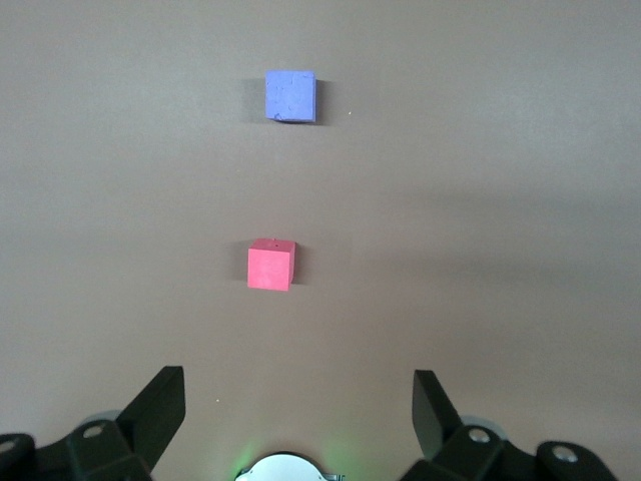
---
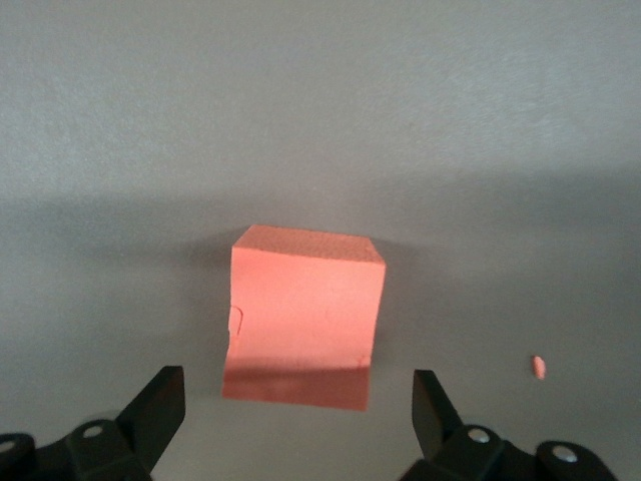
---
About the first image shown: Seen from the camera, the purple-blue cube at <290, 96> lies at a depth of 49.6 centimetres.
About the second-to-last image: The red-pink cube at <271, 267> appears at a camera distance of 56.1 centimetres.
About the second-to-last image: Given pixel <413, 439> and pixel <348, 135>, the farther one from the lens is pixel <413, 439>.
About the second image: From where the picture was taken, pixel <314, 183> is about 18.9 centimetres away.
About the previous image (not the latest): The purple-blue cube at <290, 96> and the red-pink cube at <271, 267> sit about 23.3 centimetres from each other.
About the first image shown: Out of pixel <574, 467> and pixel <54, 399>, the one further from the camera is pixel <54, 399>.
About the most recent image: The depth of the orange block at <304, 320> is 15.4 centimetres.
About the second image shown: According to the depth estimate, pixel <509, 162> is 18.9 centimetres from the camera.
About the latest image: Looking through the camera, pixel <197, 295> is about 20.0 centimetres away.
